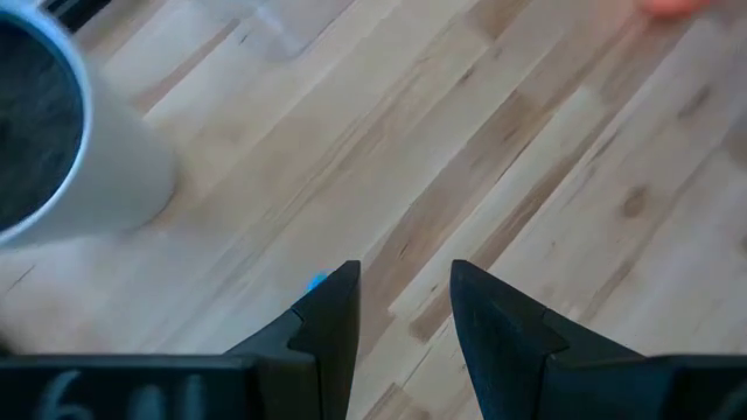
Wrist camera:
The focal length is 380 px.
Question: Give the up/down error between the gripper's forward axis and the white plant pot @ 58,139, measured in the wrist camera view.
Answer: up: 0.024 m

Question: Please report the left/right offset of the white plant pot @ 58,139 from the gripper.
Answer: left: 0.181 m

Question: How far in the gripper's pointing direction does the white plant pot @ 58,139 lie beyond the fingertips?
Answer: around 0.105 m

